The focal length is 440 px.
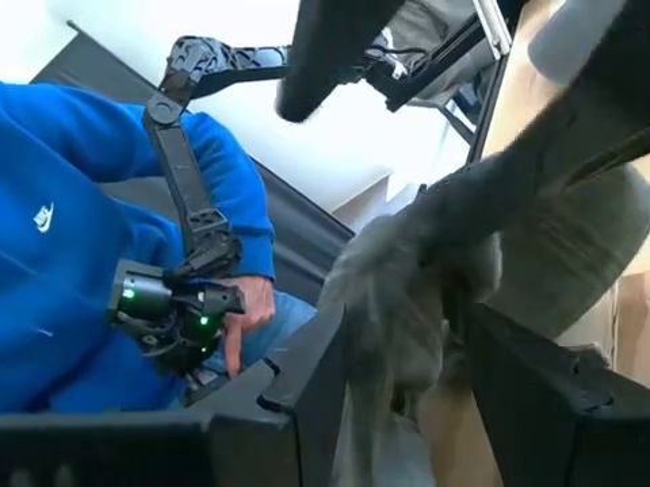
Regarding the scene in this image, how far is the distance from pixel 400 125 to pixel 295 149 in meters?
0.776

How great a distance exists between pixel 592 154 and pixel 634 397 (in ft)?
0.156

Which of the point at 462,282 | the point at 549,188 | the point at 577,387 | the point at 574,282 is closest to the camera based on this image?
the point at 577,387

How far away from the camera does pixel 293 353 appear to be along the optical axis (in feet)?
0.247

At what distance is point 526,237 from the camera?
14.6 cm

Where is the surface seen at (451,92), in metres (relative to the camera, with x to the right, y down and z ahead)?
(0.395, -0.469, 1.317)

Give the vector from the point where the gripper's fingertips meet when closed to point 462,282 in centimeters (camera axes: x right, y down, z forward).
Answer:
(1.5, -0.9, 0.5)

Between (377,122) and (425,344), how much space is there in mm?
3085

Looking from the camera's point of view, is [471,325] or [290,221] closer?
[471,325]

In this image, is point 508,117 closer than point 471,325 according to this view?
No

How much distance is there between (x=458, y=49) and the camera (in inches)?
25.56

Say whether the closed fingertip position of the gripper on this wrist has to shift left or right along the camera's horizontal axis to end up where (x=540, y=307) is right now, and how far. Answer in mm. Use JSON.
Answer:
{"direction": "right", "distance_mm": 60}

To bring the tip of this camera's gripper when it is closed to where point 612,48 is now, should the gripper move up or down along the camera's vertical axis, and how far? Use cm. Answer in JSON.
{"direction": "up", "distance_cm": 5.4}

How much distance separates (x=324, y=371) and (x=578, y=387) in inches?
1.56

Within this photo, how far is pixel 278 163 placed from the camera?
327.3 cm

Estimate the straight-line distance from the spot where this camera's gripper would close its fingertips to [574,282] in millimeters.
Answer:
81

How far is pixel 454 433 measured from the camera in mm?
243

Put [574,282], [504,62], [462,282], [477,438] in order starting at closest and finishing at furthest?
[462,282] < [574,282] < [477,438] < [504,62]

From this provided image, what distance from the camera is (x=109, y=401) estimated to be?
669mm

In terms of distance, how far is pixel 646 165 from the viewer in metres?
0.235

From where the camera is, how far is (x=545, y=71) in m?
0.358

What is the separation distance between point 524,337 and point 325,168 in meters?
3.345

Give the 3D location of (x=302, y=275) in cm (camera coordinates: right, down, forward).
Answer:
(-10.7, 16.3, 225.8)

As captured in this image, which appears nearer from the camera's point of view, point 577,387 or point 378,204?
point 577,387

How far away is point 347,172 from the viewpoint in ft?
11.194

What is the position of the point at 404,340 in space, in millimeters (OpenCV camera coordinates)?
(21, 25, 111)
